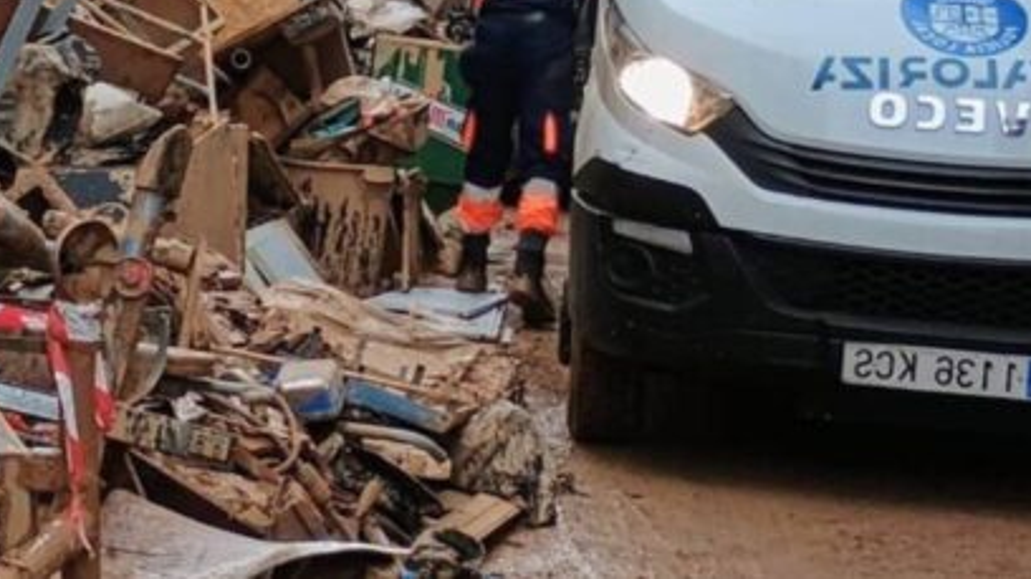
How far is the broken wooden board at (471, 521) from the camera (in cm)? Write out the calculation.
Endpoints: (432, 532), (522, 509)
Physical size ≈ 24.1 cm
Apparent size = √((522 − 432)² + (532 − 509)²) = 93 px
Focal length ≈ 2490 px
Depth = focal length × physical size / apparent size = 2490 × 24.1 / 93 = 645.3 cm
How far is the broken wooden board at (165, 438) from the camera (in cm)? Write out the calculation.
Endpoints: (114, 423), (231, 449)
Physical size ≈ 28.6 cm
Apparent size = √((231 − 114)² + (449 − 423)²) = 120 px
Depth = focal length × physical size / apparent size = 2490 × 28.6 / 120 = 593.5 cm
